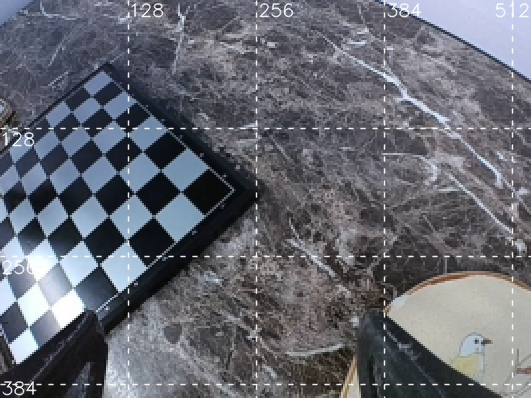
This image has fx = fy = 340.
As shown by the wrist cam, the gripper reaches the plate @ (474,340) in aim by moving down.
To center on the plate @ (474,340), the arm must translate right.
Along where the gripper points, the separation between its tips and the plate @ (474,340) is 0.043 m.
